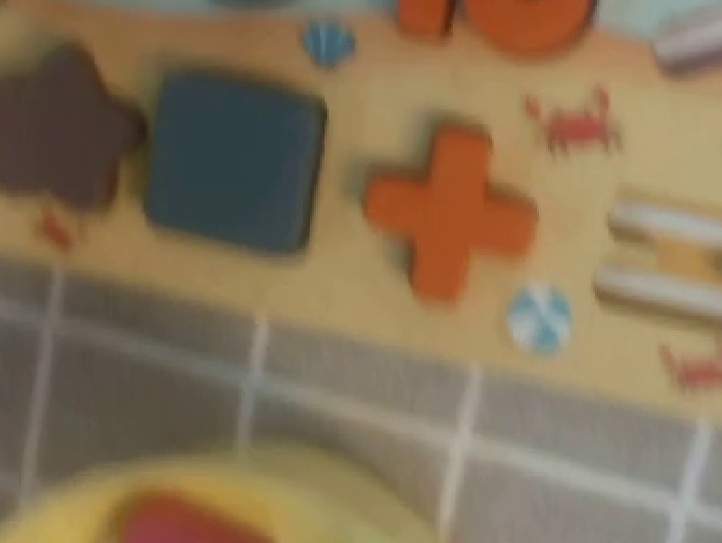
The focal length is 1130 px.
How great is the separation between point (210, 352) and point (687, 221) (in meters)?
0.108

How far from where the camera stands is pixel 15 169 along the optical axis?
0.251m

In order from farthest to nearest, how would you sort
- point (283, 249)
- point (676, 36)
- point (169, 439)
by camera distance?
point (169, 439) → point (283, 249) → point (676, 36)

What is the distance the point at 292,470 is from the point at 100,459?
58 mm

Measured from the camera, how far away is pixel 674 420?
0.778 feet

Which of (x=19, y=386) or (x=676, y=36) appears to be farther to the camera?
(x=19, y=386)

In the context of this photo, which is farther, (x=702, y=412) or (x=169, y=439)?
(x=169, y=439)

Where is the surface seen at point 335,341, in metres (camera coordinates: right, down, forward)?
(-0.006, 0.015, 0.248)

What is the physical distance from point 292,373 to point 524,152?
0.237 feet

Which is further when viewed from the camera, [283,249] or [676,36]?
[283,249]

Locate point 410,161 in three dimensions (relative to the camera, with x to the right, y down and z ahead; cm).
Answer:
(1.0, -2.3, 23.2)

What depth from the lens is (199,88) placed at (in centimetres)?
23.7

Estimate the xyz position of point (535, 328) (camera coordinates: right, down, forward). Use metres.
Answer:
(0.037, 0.012, 0.236)

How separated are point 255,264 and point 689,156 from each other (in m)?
0.094

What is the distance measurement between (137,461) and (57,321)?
37 mm

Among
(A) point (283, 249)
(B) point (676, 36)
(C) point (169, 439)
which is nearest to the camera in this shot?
(B) point (676, 36)

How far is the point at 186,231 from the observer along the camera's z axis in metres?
0.243

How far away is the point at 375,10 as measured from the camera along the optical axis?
229mm

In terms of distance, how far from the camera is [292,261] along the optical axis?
9.66 inches

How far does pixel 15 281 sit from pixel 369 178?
0.087 metres

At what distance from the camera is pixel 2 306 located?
0.264m

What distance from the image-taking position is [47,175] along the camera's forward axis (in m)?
0.250

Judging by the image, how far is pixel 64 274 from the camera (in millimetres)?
259
